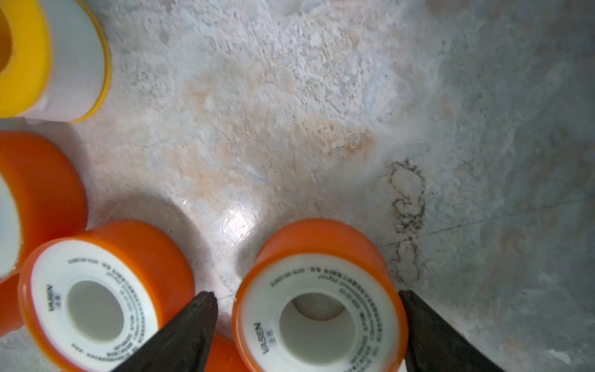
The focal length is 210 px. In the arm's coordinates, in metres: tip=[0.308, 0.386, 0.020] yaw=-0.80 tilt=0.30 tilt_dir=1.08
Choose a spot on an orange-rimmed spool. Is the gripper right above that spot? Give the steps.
Orange-rimmed spool: pixel (319, 257)
Where the gripper would land: (306, 280)
Error right in the image ≈ 0.007 m
Error up in the image ≈ 0.028 m
Image right, in the arm's axes = (cos(yaw), sin(yaw)) = (cos(-0.80), sin(-0.80)) = (0.697, -0.717)
Image up, in the arm's axes = (-sin(yaw), cos(yaw)) = (0.717, 0.697)
Move = error right × image right + error up × image up = 0.007 × (0.697, -0.717) + 0.028 × (0.717, 0.697) = (0.025, 0.014) m
New position = tip + move = (0.308, 0.386) + (0.025, 0.014) = (0.333, 0.400) m
Length of the move = √(0.025² + 0.014²) = 0.029 m
Lined up (within 0.02 m)? 0.029 ≥ 0.02, so no
